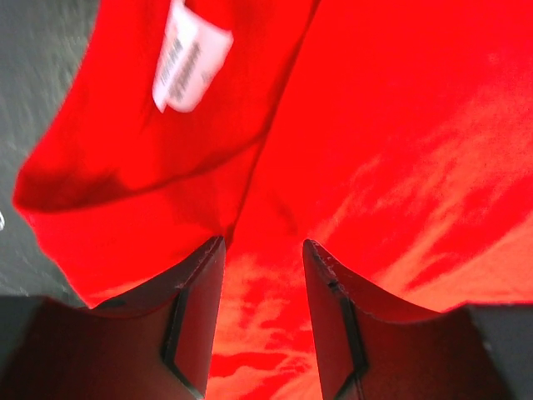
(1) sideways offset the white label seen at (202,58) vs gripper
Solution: Approximately 1.6 centimeters left.
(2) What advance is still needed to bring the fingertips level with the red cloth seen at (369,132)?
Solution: About 3.0 centimeters, forward only.
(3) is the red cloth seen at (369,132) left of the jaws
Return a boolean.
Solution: false
